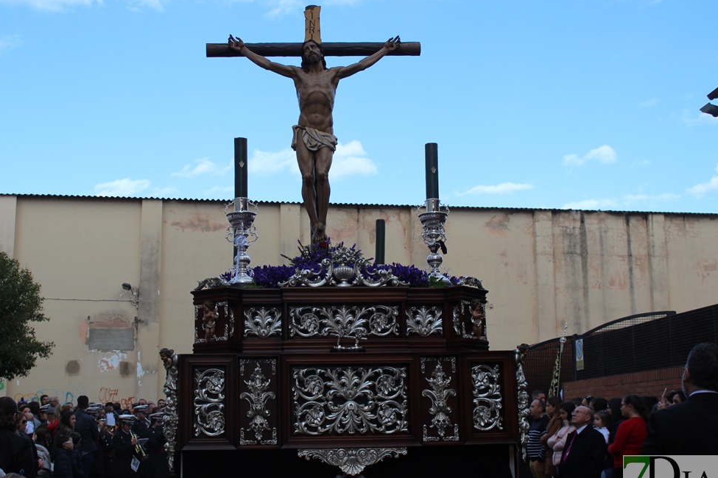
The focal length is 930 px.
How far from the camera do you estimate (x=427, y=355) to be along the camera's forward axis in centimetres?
695

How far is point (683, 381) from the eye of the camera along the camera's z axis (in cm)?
424

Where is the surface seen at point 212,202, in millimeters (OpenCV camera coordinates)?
(-5437, -1353, 34457)

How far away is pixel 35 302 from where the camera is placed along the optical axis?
2980cm

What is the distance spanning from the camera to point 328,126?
8325mm

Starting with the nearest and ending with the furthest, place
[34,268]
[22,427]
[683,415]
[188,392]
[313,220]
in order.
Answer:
[683,415] < [188,392] < [313,220] < [22,427] < [34,268]

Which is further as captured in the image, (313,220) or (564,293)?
(564,293)

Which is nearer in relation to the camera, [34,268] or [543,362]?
[543,362]

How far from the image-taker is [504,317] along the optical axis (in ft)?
116

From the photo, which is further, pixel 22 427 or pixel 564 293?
pixel 564 293

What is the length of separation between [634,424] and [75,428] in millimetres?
7955

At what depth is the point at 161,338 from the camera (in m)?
33.6

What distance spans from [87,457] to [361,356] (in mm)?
7434

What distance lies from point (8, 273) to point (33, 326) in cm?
418

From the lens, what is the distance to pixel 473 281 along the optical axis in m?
7.36

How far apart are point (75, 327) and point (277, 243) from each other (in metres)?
7.89

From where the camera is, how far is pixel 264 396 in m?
6.74

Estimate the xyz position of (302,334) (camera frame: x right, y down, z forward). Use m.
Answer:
(-0.43, 0.73, 7.03)

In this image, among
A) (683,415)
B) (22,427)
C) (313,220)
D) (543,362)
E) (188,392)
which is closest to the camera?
(683,415)

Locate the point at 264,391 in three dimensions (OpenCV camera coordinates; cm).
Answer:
(-69, 111, 676)

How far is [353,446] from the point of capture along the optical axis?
6.66m

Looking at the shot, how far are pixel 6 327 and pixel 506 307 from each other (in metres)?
17.9

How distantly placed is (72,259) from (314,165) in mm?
27268
